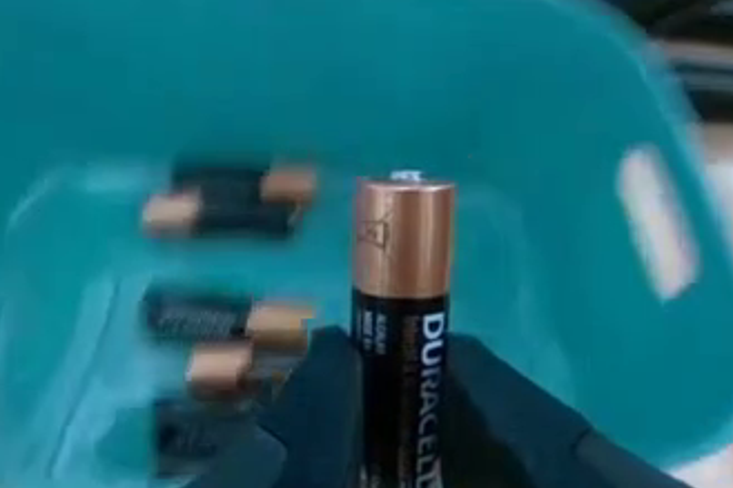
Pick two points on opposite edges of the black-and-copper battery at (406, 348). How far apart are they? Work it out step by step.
True span ~ 1.1 cm
Opposite edges: (356, 346), (445, 351)
Span in pixels = sqrt((445 - 356)**2 + (351 - 346)**2) = 89 px
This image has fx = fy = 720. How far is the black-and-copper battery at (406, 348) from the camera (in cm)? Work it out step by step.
Distance = focal length * true span / span in pixels = 720 * 1.1 / 89 = 8.9 cm
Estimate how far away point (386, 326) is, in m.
0.09
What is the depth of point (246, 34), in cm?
22.6
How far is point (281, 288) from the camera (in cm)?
23.5
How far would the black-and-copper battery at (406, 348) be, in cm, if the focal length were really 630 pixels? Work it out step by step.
Distance = focal length * true span / span in pixels = 630 * 1.1 / 89 = 7.8 cm
